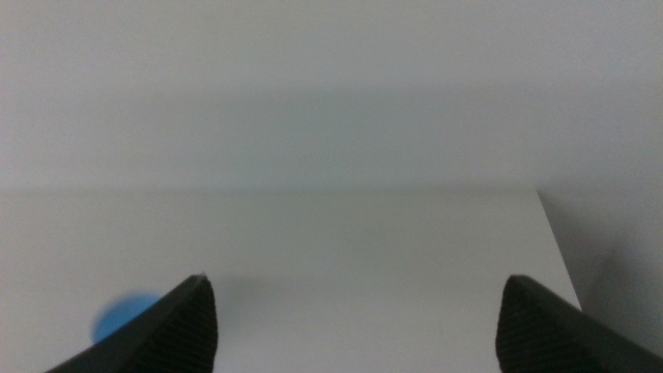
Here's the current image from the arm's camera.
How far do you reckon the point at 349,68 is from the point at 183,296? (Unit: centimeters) 48.7
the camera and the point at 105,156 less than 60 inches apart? Yes.
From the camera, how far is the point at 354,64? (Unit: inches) 21.7
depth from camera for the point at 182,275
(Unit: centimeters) 57.8
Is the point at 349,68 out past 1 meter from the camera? No.
